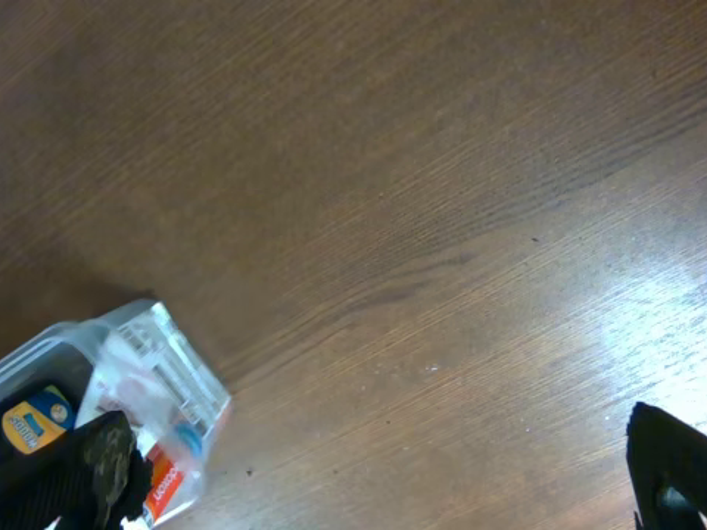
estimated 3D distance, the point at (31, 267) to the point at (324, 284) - 227mm
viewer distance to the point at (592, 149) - 312mm
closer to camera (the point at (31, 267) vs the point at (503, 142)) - the point at (503, 142)
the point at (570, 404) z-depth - 354mm
